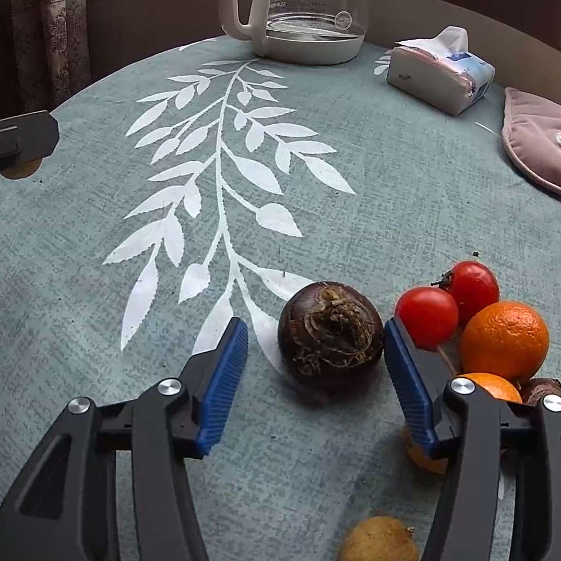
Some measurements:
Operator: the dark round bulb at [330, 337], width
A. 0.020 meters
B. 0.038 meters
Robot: B
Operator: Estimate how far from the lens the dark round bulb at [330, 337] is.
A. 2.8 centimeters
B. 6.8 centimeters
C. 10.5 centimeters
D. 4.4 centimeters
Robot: C
